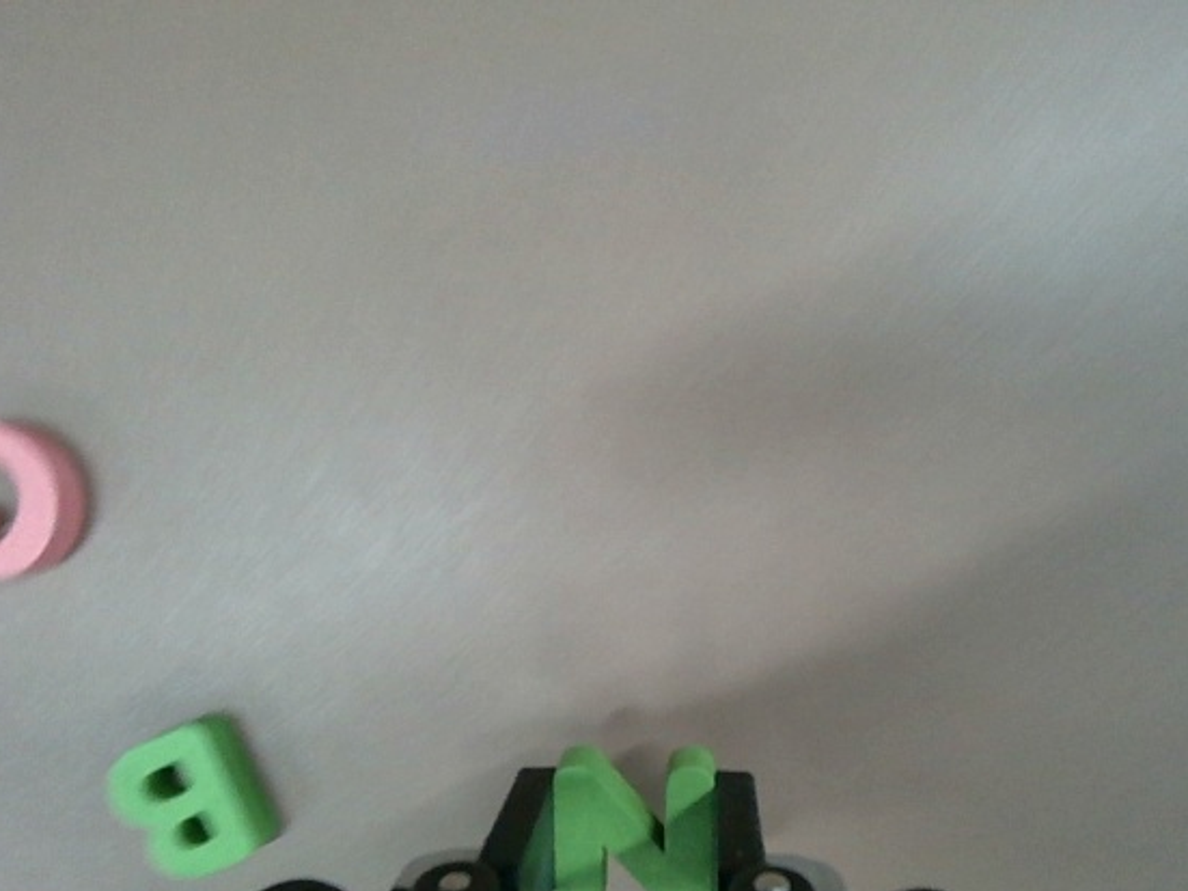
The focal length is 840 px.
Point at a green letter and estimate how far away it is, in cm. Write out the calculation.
Location: (188, 786)
Edges: (159, 737), (221, 868)
Span in pixels = sqrt((221 - 159)^2 + (868 - 737)^2) = 145 px
True span ≈ 3.0 cm
Distance = focal length * true span / span in pixels = 840 * 3.0 / 145 = 17.4 cm
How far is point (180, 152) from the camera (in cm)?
16.9
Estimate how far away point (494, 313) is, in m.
0.17
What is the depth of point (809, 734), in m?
0.18
